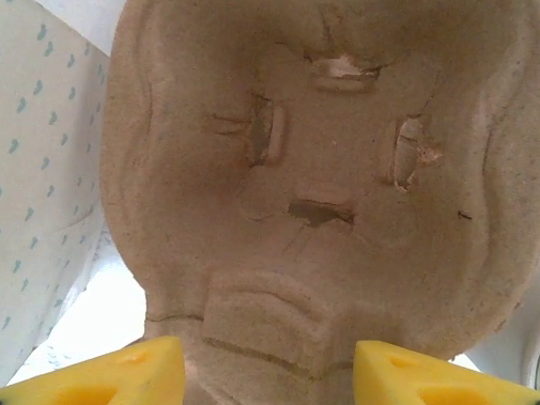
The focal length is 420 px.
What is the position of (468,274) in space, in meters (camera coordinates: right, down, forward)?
(0.040, 0.014, 0.085)

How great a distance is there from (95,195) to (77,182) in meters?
0.024

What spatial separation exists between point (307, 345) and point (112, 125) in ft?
0.218

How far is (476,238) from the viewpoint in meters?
0.087

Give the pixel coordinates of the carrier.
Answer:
(337, 151)

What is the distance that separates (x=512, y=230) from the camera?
0.082 meters

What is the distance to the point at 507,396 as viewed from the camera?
0.066 metres

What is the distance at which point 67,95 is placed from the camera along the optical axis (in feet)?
0.347

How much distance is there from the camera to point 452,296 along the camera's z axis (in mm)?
86

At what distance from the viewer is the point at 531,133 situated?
79 millimetres

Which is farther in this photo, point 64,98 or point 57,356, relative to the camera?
point 57,356

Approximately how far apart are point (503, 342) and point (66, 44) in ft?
0.541

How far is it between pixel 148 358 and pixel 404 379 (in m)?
0.046

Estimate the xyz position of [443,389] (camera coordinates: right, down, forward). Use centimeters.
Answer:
(2.9, 3.2, 7.1)

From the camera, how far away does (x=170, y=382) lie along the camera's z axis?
0.272 feet

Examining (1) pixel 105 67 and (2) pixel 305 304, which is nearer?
(2) pixel 305 304

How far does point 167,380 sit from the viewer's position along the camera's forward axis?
8.1cm

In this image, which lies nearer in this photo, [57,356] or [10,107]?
[10,107]
